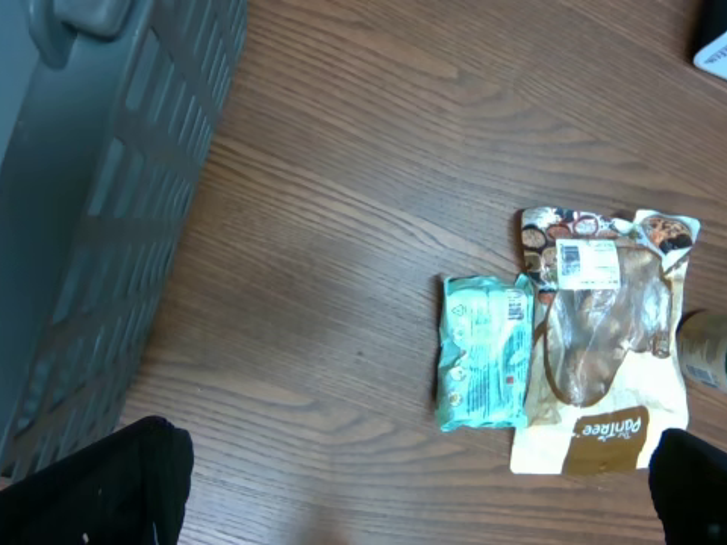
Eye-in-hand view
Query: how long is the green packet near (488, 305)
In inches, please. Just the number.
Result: 5
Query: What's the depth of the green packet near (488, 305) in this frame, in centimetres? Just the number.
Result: 38
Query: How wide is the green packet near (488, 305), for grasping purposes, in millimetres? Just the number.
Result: 69
